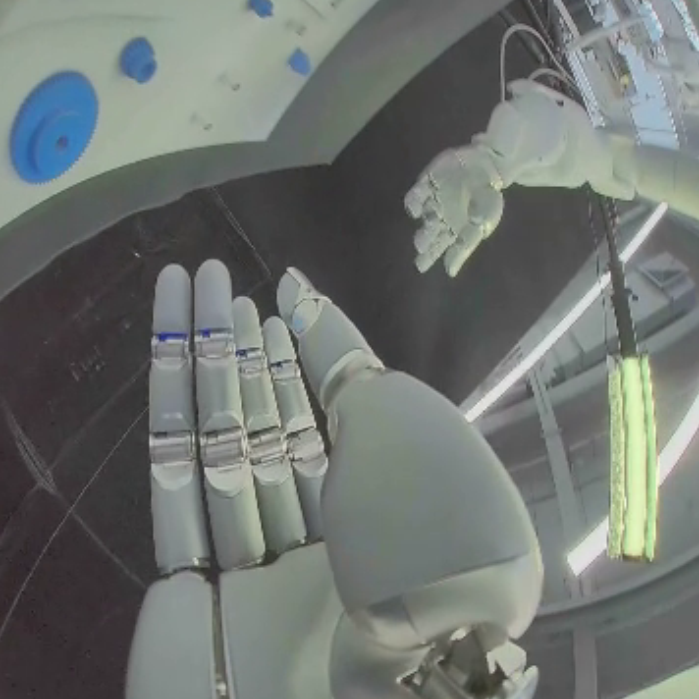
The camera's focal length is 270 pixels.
- Need the camera-distance difference: the spot at column 540, row 478 minus the spot at column 124, row 478.
- about 1.82 m
- Which of these is closer to the viewer: the spot at column 509, row 313 or the spot at column 578, row 470?
- the spot at column 509, row 313
- What distance separates the spot at column 542, row 464 from the camera?
- about 2.30 m
- Not the pixel distance, the real one: how far is the spot at column 124, row 478 from the spot at column 540, row 478?
- about 3.32 m
